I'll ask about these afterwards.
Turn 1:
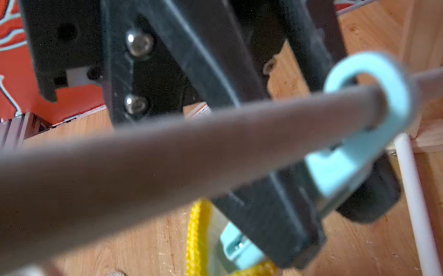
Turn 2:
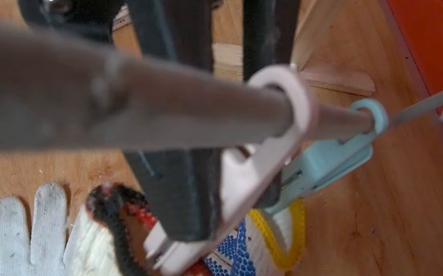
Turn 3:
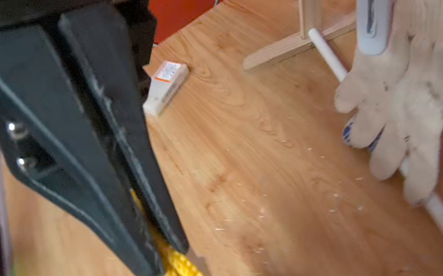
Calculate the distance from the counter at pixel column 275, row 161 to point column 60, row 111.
approximately 0.336 m
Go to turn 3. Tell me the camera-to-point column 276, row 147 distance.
approximately 0.419 m
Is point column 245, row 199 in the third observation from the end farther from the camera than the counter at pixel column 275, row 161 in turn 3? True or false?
false
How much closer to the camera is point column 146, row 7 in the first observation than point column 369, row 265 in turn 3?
0.241 m
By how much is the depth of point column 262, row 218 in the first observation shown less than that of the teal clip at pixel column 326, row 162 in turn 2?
0.067 m
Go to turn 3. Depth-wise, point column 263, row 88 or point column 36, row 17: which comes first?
point column 36, row 17
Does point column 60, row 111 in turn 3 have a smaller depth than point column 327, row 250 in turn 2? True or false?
true
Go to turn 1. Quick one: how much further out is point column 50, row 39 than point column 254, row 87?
approximately 0.030 m
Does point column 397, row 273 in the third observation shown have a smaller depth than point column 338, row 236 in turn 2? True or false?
true
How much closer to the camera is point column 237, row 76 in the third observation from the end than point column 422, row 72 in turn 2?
0.423 m
